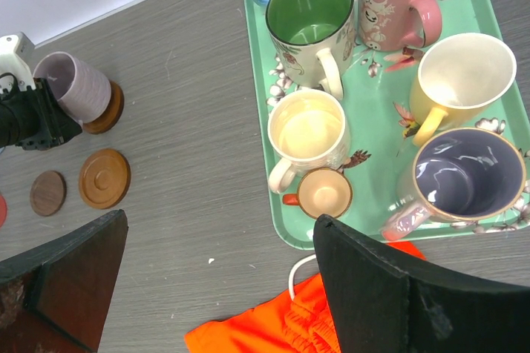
1. How close are the fingertips to the yellow cup located at x=468, y=67, distance-wise?
about 14.1 inches
2. How close are the fingertips to the pink mug located at x=391, y=18, distance-wise?
about 14.3 inches
3. How close are the fingertips to the green-lined mug located at x=310, y=24, distance-wise?
about 16.4 inches
4. How close are the fingertips to the teal tray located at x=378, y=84, distance-wise?
about 15.4 inches
